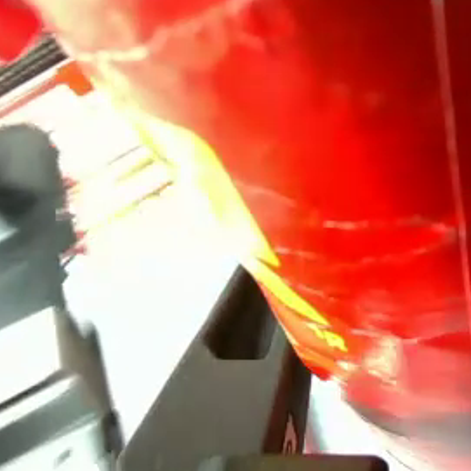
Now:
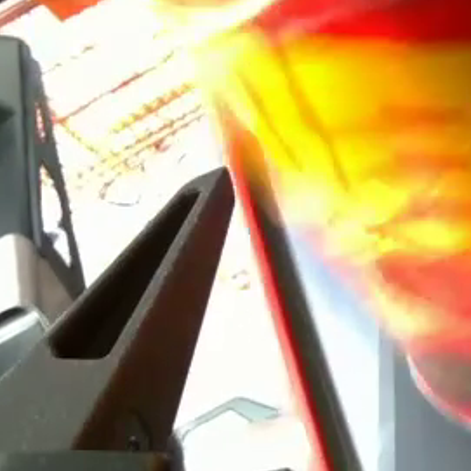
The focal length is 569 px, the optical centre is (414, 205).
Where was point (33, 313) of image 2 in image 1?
[74, 375]
